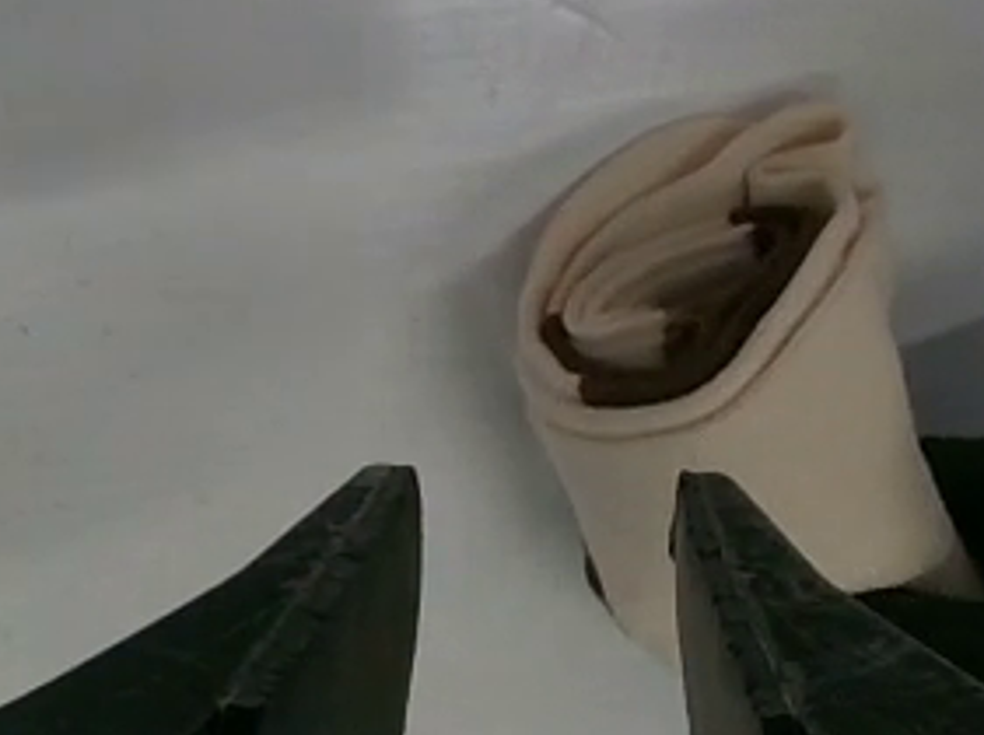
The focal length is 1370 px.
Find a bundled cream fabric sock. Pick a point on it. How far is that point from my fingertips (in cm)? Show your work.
Where the fingertips would meet: at (543, 491), depth ≈ 14.9 cm
Bundled cream fabric sock: at (709, 285), depth ≈ 21.9 cm
Ahead = object depth − fingertip depth = 21.9 − 14.9 = 7.0 cm
Right of the fingertips ≈ 2.4 cm
Down from the fingertips ≈ -2.5 cm
Straight-line distance = √(ahead² + right² + down²) = √(7.0² + 2.4² + (-2.5)²) = 7.8 cm
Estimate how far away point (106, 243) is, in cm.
18.2
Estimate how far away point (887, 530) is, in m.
0.21
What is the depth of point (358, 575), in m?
0.11
